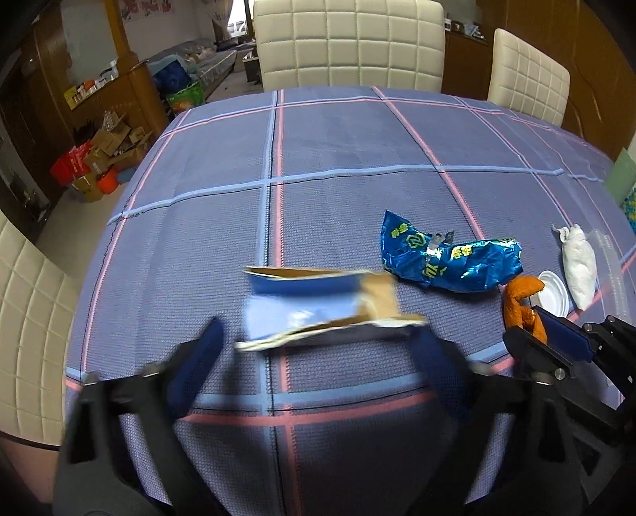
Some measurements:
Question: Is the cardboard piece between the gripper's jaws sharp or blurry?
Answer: It looks blurry.

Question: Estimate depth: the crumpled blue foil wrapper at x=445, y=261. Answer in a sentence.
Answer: Seen from the camera, the crumpled blue foil wrapper at x=445, y=261 lies at a depth of 114 mm.

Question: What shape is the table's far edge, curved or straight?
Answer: The far edge looks curved.

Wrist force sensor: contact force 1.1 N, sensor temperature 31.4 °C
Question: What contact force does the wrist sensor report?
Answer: The wrist sensor reports a contact force of 1.1 N.

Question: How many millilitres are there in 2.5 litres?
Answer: There are 2,500 millilitres in 2.5 litres.

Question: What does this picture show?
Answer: A gripper's black jaws reach over a table with a blue checked cloth, holding an open cardboard piece near a shiny blue wrapper and other small items, with cream chairs around the table.

